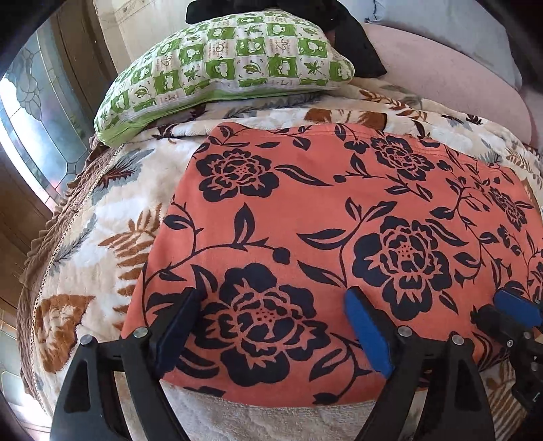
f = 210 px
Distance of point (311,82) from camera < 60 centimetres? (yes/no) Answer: Yes.
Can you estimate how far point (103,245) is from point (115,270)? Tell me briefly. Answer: Roughly 5.5 centimetres.
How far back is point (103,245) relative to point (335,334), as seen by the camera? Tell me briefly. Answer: By about 9.4 centimetres.
